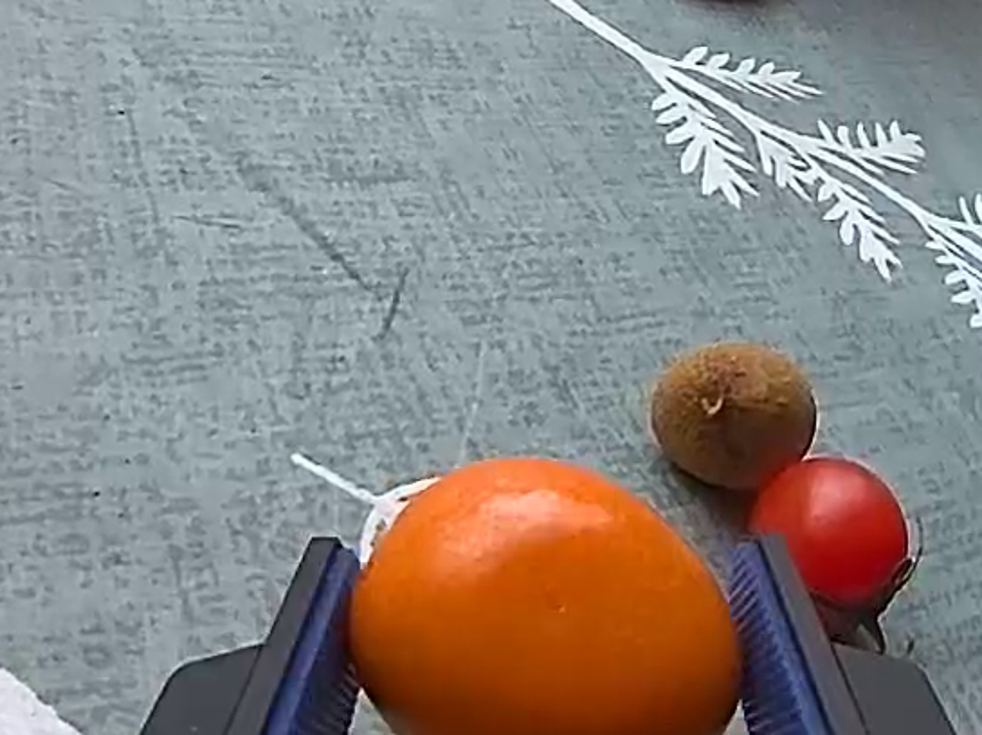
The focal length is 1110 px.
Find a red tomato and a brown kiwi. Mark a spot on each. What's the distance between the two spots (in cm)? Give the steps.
Red tomato: at (829, 528), depth ≈ 16.6 cm
Brown kiwi: at (732, 417), depth ≈ 18.2 cm
Difference across the image ≈ 2.1 cm
Depth difference = 18.2 − 16.6 = 1.6 cm
Distance = √(difference across the image² + depth difference²) = √(2.1² + 1.6²) = 2.6 cm
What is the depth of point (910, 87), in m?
0.346
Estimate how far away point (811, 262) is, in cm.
25.2
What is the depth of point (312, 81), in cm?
24.1
